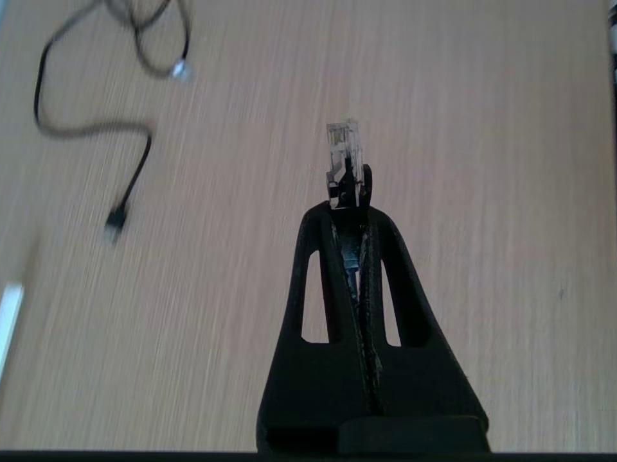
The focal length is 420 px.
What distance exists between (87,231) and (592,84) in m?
0.407

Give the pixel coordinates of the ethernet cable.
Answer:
[343, 149]

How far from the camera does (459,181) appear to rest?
1.020ft

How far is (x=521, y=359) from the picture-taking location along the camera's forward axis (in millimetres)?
270

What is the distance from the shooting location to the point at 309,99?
1.157 ft

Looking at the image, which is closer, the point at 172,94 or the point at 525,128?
the point at 525,128

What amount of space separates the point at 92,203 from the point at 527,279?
34.5 cm

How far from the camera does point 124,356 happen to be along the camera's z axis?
12.31 inches

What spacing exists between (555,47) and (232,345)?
33.0cm

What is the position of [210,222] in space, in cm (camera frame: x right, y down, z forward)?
(-7.8, -0.6, 33.3)

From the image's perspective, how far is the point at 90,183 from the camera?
362 millimetres

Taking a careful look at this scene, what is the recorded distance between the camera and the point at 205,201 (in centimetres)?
34.0

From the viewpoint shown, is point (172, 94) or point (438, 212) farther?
point (172, 94)

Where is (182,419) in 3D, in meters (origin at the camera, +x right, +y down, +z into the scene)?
(-0.089, 0.133, 0.292)

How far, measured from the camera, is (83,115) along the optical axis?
0.386m

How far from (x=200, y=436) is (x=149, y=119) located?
0.867 feet

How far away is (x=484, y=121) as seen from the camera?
1.047 feet

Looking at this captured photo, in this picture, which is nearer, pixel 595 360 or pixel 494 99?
pixel 595 360
